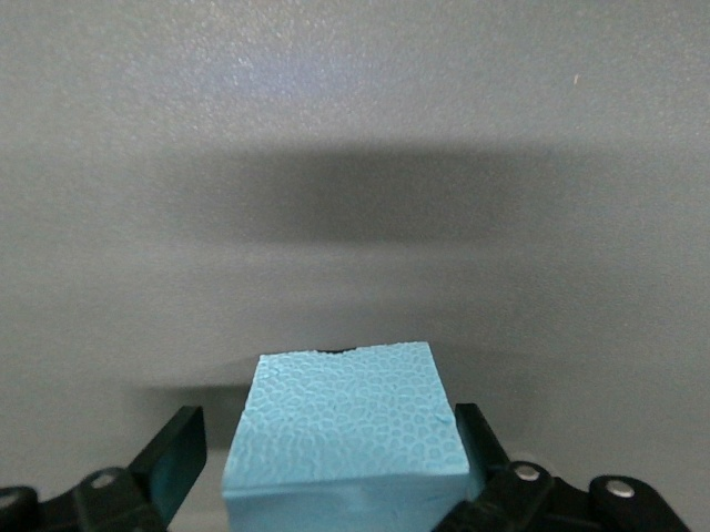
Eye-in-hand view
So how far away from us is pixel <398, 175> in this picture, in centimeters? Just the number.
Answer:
13.1
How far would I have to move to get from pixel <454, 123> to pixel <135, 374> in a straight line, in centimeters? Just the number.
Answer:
13.5
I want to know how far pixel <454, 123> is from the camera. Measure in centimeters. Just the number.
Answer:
12.7
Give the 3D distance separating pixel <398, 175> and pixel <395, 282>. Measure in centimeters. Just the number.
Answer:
3.5
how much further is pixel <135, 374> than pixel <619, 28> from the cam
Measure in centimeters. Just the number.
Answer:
3.0
